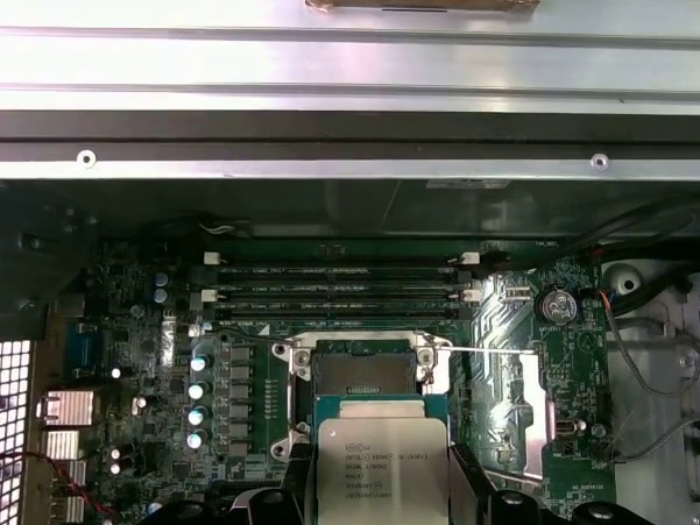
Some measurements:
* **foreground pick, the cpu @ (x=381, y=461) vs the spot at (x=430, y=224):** the cpu @ (x=381, y=461)
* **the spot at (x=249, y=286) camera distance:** 26.4 cm
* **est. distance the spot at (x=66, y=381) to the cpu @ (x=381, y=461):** 19.1 cm
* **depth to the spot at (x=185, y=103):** 29.9 cm
